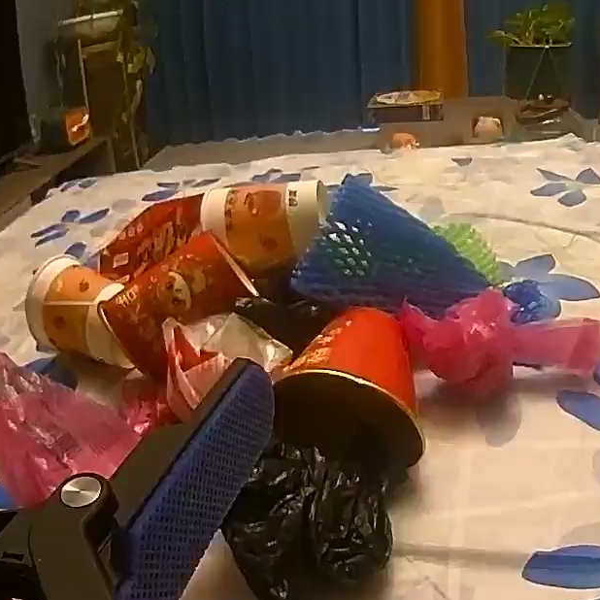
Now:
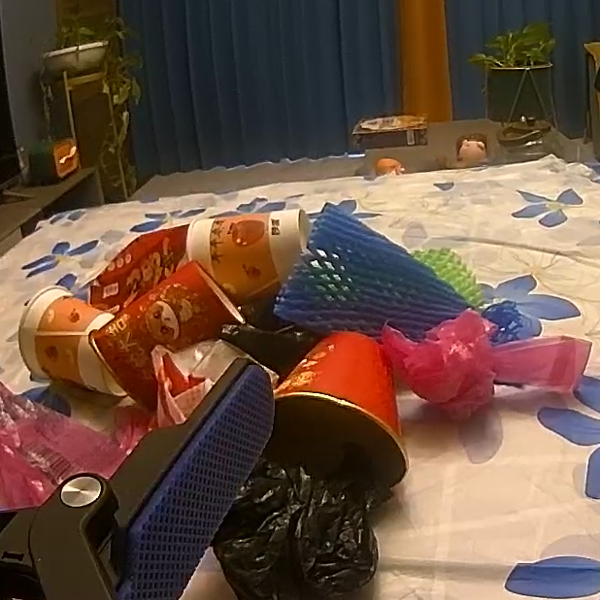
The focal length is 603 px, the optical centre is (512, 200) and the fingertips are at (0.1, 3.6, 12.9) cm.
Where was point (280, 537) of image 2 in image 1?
[292, 521]
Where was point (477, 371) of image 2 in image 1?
[497, 351]
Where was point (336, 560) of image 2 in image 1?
[350, 545]
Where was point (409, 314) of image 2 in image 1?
[428, 290]
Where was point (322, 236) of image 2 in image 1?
[342, 208]
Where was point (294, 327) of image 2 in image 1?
[310, 301]
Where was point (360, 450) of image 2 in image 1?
[376, 430]
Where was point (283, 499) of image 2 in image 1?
[296, 481]
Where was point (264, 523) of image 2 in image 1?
[276, 507]
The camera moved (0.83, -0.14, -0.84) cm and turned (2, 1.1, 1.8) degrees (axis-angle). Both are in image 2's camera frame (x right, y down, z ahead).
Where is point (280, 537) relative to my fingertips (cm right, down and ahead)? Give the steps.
Same point in image 1: (292, 521)
Lens distortion: too large to triangulate
Depth by eye ≈ 19.7 cm
Right of the camera ≈ -9.2 cm
Down from the camera ≈ 13.3 cm
From the fingertips = (right, down, depth) - fingertips = (-9.2, 13.3, 19.7) - (0.1, 3.6, 12.9) = (-9.3, 9.7, 6.8) cm
Between the fingers? no
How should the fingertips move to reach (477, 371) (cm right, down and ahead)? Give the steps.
Same point in image 1: (497, 351)
Lens distortion: too large to triangulate
Depth by eye ≈ 32.8 cm
Right of the camera ≈ -2.0 cm
Down from the camera ≈ 9.6 cm
From the fingertips = (right, down, depth) - fingertips = (-2.0, 9.6, 32.8) - (0.1, 3.6, 12.9) = (-2.1, 6.0, 19.9) cm
Between the fingers? no
